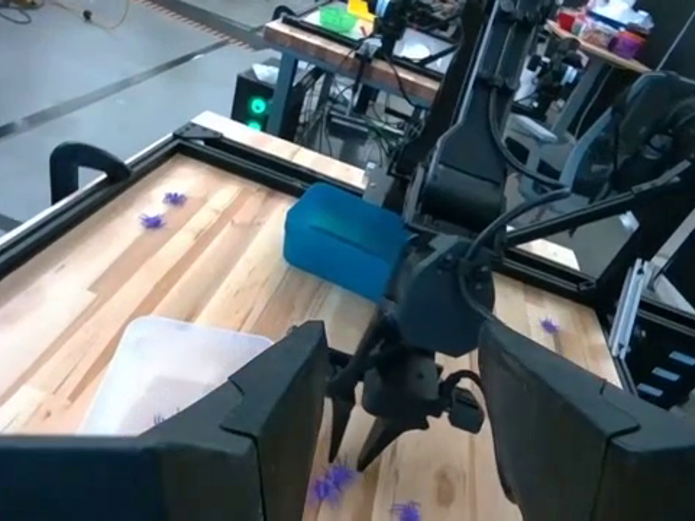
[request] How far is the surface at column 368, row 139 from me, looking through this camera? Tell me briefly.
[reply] Roughly 108.2 inches from the viewpoint.
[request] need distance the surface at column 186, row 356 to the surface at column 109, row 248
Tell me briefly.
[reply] About 7.5 inches, straight-line.
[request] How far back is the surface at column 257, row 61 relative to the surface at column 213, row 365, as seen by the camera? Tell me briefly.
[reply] Close to 135.9 inches.
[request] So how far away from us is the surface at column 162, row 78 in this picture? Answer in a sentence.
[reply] The depth is 121.2 inches.
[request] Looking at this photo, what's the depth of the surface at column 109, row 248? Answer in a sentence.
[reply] That's 21.5 inches.
